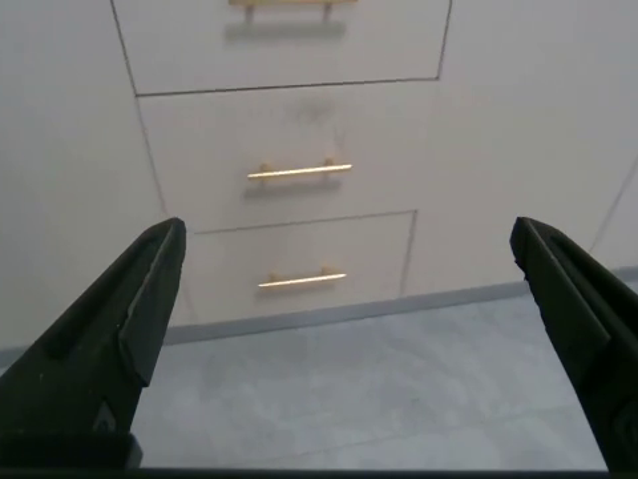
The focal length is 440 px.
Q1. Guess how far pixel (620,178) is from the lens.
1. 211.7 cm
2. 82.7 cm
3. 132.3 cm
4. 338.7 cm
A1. 2

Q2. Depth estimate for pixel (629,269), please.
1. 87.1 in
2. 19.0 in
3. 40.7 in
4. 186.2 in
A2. 3

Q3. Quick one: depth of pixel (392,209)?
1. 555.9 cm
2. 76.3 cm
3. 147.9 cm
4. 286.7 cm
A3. 2

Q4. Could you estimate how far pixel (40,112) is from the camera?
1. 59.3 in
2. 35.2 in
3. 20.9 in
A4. 3

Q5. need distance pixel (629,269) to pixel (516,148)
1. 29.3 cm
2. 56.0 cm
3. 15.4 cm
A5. 2

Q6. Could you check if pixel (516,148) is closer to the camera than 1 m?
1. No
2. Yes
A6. 2

